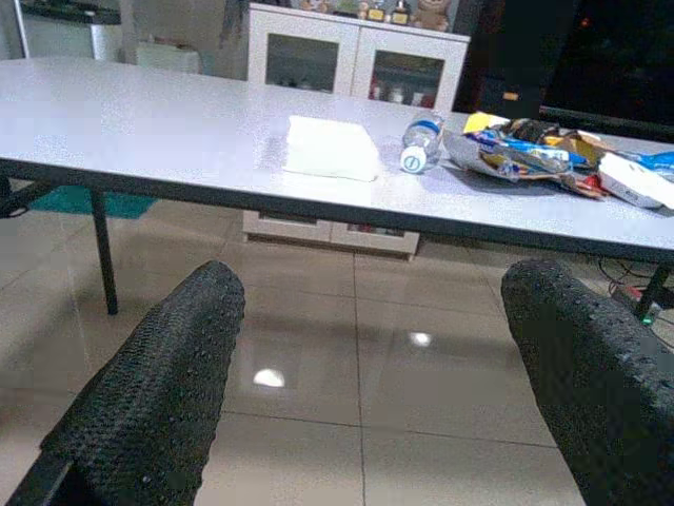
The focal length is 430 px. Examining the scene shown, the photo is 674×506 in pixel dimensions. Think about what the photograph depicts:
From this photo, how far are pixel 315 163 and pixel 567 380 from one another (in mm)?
435

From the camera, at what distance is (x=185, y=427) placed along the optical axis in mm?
67

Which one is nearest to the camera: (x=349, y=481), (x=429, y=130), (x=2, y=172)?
(x=2, y=172)

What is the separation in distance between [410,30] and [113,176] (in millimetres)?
1282

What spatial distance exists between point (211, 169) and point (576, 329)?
17.46 inches

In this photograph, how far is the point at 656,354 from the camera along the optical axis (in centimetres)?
6.3

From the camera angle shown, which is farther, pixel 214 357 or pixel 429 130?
pixel 429 130

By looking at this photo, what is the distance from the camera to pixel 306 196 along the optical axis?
1.415ft

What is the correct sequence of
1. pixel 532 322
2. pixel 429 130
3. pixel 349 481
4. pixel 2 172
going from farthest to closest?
1. pixel 349 481
2. pixel 429 130
3. pixel 2 172
4. pixel 532 322

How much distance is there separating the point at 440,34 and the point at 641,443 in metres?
1.585

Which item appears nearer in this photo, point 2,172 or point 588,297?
point 588,297

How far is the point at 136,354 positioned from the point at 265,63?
1563mm

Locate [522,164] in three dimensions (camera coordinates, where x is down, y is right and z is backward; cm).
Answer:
(-11.0, 23.2, -54.4)

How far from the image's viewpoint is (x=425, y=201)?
46.4cm

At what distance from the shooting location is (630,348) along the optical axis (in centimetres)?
6.5

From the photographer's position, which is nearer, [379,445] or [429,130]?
[429,130]

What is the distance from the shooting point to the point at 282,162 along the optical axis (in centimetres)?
51.4

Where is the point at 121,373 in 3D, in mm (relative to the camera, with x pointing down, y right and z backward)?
(18, -32, -63)

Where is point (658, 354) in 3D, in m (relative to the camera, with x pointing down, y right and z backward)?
(0.015, 0.047, -0.063)

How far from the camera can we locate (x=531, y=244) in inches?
17.21

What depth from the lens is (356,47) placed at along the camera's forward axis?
4.738ft

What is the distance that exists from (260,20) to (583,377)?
5.178 feet

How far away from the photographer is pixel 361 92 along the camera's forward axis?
1.509 m
